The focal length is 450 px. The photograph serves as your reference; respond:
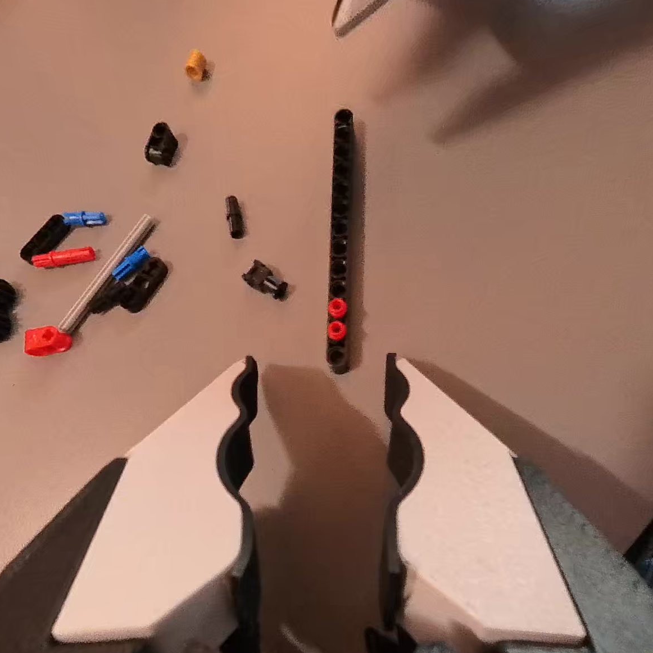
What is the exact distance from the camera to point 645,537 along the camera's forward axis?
0.417 feet

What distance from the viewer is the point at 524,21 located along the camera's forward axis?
208 millimetres

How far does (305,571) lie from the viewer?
129mm

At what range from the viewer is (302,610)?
4.90 inches

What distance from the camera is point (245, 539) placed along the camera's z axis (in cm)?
7.0

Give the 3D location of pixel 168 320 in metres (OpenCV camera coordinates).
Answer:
(-0.059, 0.000, 0.172)

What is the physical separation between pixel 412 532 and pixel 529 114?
0.173 meters

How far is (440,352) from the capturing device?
0.154 m

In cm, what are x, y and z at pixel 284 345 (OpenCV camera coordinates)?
(-1.5, 0.9, 16.2)

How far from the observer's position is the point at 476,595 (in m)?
0.060

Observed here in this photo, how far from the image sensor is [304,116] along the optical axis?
203 mm

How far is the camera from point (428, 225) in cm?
17.5

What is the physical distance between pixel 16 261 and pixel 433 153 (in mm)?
171

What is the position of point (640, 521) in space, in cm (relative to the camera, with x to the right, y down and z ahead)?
(9.2, 5.8, 12.5)
